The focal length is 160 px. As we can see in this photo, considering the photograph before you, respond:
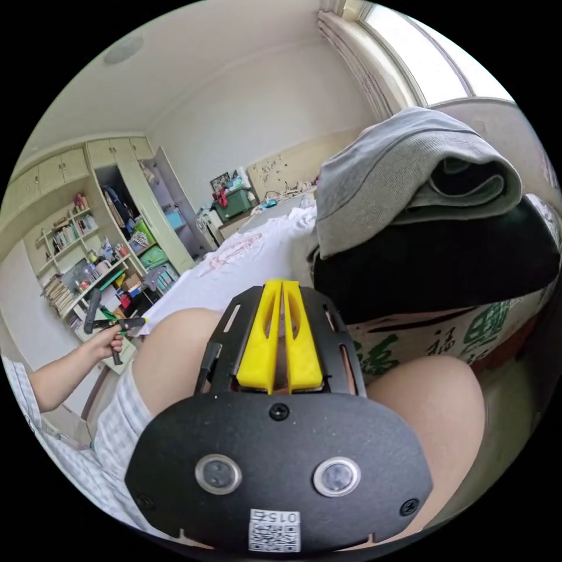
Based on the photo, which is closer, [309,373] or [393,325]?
[309,373]

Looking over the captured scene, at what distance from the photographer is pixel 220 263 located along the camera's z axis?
674 millimetres

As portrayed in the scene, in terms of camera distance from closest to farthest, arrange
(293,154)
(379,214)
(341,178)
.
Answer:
(379,214), (341,178), (293,154)

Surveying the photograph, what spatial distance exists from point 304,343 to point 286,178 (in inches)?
110.00

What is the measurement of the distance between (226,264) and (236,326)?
0.572 m

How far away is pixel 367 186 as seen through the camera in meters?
0.164

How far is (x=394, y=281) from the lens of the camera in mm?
168

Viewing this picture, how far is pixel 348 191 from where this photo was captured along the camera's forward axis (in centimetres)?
19.9

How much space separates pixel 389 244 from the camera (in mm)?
162

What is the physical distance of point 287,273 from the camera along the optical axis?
1.137 ft

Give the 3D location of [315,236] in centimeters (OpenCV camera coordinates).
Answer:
(6.1, -9.0, 29.4)

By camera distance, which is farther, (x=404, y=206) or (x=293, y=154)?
(x=293, y=154)

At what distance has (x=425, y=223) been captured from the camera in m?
0.133

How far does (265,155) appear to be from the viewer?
7.136ft

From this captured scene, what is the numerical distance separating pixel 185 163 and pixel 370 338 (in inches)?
144.45

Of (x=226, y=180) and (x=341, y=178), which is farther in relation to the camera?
(x=226, y=180)

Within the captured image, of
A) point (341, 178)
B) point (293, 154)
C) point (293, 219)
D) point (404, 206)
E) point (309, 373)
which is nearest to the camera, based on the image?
point (309, 373)

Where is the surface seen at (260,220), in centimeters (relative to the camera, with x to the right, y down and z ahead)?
(-18.4, -53.2, 130.2)

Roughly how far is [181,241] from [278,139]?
2509 mm

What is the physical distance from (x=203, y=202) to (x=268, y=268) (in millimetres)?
3113

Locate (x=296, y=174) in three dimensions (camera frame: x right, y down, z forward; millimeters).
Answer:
(212, -1706, 2235)

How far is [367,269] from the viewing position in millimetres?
185

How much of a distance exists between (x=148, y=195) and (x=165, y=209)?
50.3 cm
